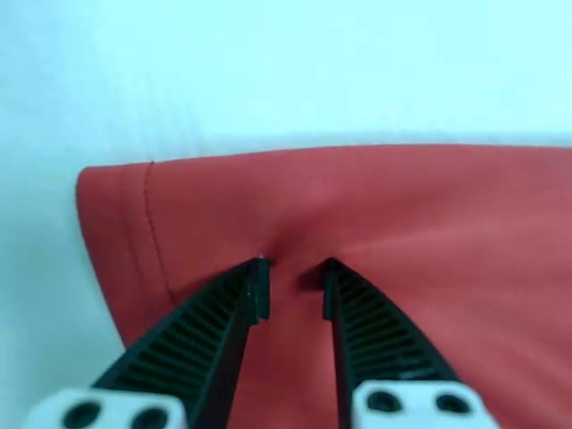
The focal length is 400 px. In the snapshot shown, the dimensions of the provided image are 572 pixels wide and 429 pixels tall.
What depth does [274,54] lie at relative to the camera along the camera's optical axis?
123 mm

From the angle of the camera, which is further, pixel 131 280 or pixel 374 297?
pixel 131 280

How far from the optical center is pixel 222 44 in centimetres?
11.9

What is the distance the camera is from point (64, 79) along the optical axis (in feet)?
0.389

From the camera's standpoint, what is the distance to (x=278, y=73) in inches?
4.84

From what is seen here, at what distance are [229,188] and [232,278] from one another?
0.084 feet

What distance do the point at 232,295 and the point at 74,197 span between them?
62 millimetres

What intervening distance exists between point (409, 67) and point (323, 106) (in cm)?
3.0

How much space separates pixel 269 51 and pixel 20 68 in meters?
0.072

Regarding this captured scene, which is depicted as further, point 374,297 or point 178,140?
point 178,140

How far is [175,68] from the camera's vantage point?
119mm

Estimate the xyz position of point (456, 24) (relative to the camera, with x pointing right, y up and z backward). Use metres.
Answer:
(0.052, 0.059, -0.125)

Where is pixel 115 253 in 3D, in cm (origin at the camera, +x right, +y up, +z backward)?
(-5.2, -1.1, -12.3)

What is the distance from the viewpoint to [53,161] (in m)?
0.124

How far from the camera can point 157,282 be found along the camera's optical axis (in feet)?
0.417

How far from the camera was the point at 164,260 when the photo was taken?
12.3 centimetres

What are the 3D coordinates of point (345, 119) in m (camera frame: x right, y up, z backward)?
(0.019, 0.031, -0.130)

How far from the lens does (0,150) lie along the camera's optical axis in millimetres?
122

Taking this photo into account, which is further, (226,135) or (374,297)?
(226,135)

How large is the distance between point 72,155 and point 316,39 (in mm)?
82

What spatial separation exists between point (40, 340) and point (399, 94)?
149mm
